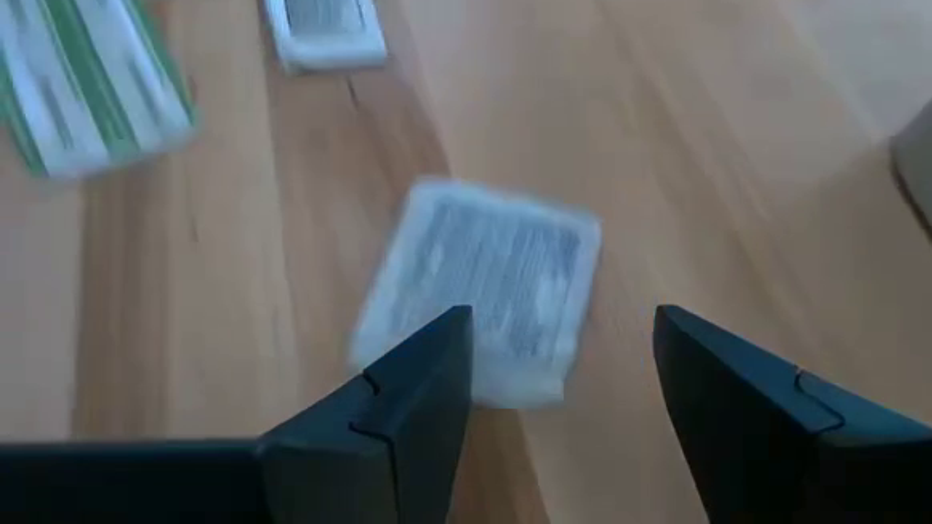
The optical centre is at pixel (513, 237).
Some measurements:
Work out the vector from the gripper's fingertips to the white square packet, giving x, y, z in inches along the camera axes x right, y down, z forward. [-0.8, -0.2, 0.7]
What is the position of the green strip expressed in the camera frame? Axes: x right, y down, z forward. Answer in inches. [-4.7, -1.8, 5.5]
